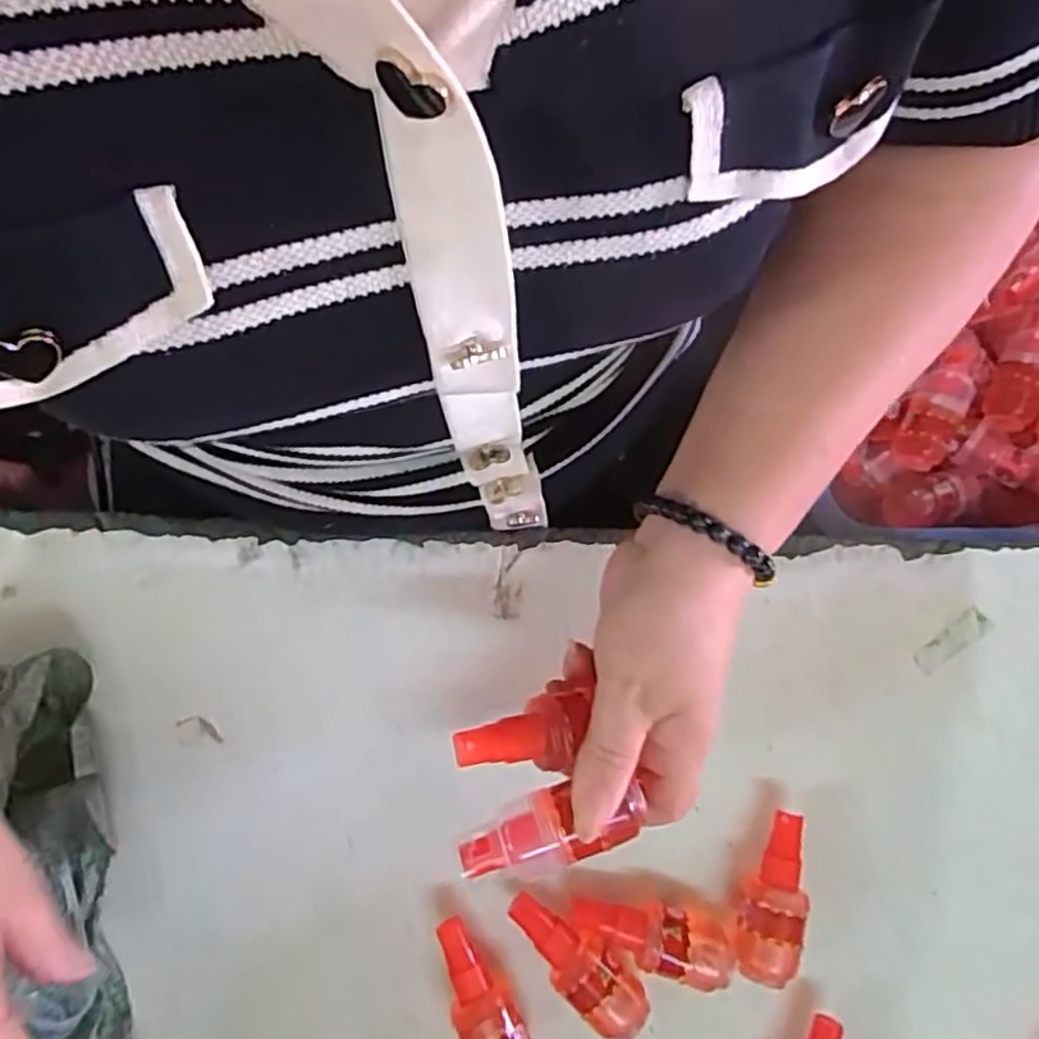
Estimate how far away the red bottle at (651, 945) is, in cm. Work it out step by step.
Edge pixels: (569, 906), (735, 963)
Physical span ≈ 8.5 cm
Span in pixels = sqrt((735 - 569)^2 + (963 - 906)^2) = 176 px
Focal length ≈ 750 px
Depth = focal length * physical span / span in pixels = 750 * 8.5 / 176 = 36.2 cm
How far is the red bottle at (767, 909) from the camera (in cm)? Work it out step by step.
Edge pixels: (786, 811), (760, 984)
Physical span ≈ 8.5 cm
Span in pixels = sqrt((786 - 760)^2 + (984 - 811)^2) = 175 px
Depth = focal length * physical span / span in pixels = 750 * 8.5 / 175 = 36.4 cm
